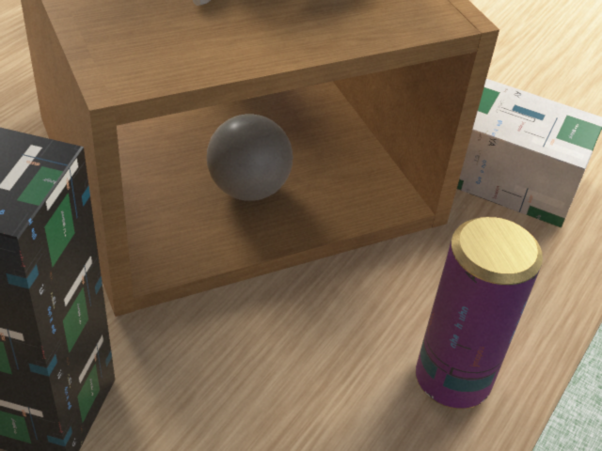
How far away from the viewer does the ball @ (249, 157) sit? In inches, please.
=> 25.0 in
farther from camera: the surface at (59, 136) or the can @ (476, 310)?
=> the surface at (59, 136)
Work out how far the surface at (425, 411) is from the camera's viewpoint. In inches, please.
=> 22.6 in
What's the depth of the surface at (20, 353) in this frame? In inches, please.
=> 17.6 in
What's the z-distance of the box @ (528, 152) from the camera? In inches, please.
=> 26.6 in
